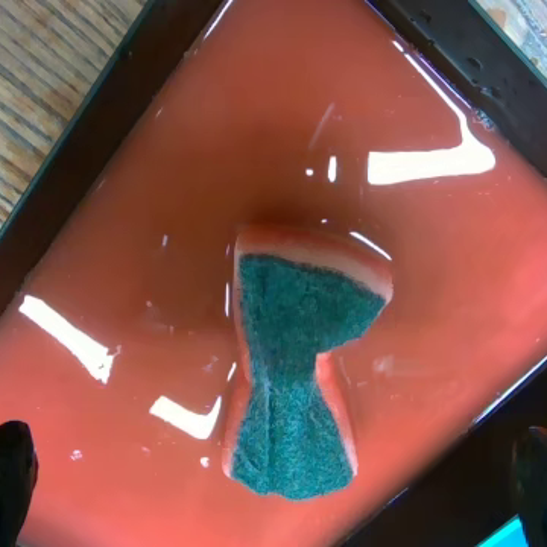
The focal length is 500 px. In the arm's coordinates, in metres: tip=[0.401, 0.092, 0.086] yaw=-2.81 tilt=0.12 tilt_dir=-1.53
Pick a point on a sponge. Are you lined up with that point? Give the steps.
Sponge: pixel (312, 281)
Going straight down, the gripper lands at: (266, 317)
Offset right in the image ≈ 0.014 m
Offset up in the image ≈ 0.012 m
Image right, in the arm's axes = (cos(yaw), sin(yaw)) = (cos(-2.81), sin(-2.81)) = (-0.946, -0.326)
Image up, in the arm's axes = (-sin(yaw), cos(yaw)) = (0.326, -0.946)
Move = offset right × image right + offset up × image up = 0.014 × (-0.946, -0.326) + 0.012 × (0.326, -0.946) = (-0.009, -0.016) m
New position = tip + move = (0.401, 0.092) + (-0.009, -0.016) = (0.392, 0.076) m
Distance to move = √((-0.009)² + (-0.016)²) = 0.018 m
Lined up (within 0.02 m)? 0.018 < 0.02, so yes
